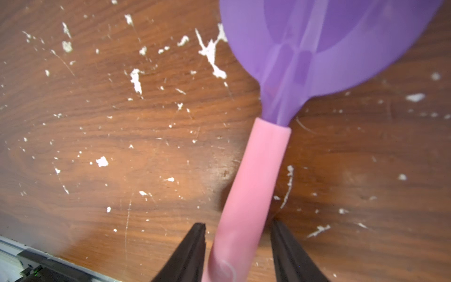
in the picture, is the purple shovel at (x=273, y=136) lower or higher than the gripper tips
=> Higher
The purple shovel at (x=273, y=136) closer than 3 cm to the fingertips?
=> No
